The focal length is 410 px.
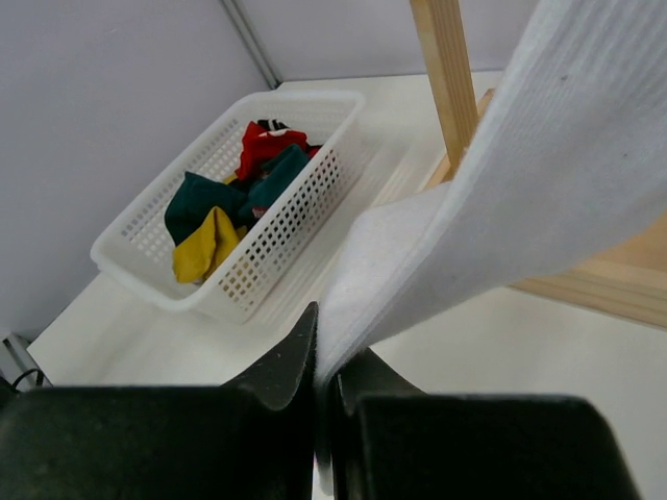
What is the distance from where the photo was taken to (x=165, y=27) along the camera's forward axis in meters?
0.76

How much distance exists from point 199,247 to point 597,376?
1.360 ft

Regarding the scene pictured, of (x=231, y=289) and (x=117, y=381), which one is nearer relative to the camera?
(x=231, y=289)

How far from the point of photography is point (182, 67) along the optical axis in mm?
798

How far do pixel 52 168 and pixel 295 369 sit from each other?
77.2 centimetres

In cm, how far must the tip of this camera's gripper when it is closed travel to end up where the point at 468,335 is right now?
25.2

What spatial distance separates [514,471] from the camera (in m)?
0.03

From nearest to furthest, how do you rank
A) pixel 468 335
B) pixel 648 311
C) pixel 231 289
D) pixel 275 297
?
pixel 648 311 < pixel 468 335 < pixel 231 289 < pixel 275 297

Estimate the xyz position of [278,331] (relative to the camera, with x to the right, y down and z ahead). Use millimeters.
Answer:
(-61, 87, 454)

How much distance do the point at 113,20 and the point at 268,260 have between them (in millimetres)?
561

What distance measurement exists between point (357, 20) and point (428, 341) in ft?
1.95

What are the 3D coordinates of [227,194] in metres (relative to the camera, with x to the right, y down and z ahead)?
(-0.128, -0.072, 0.494)

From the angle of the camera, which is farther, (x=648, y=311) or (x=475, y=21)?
(x=475, y=21)

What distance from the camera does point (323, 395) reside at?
9.0 centimetres

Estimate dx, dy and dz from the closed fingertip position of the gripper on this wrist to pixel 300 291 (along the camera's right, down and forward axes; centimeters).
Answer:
(-3.5, 2.4, 33.0)

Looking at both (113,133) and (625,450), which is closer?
(625,450)

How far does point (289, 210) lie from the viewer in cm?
45.5

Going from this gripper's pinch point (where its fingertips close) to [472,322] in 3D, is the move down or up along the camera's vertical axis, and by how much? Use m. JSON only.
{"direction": "down", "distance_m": 0.042}

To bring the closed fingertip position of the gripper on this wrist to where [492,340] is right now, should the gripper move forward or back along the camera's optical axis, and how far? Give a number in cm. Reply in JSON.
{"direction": "forward", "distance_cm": 20.2}

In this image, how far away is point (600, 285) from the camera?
30.5 cm

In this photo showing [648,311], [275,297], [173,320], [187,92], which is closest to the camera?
[648,311]

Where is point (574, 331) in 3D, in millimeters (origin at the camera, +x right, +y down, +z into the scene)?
(195, 63, 328)

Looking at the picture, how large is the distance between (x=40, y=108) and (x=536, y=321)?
76.9 centimetres

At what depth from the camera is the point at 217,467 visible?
0.03 metres

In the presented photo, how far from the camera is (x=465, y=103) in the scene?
0.39 metres

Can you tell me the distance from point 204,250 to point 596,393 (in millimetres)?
403

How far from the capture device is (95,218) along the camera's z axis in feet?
2.44
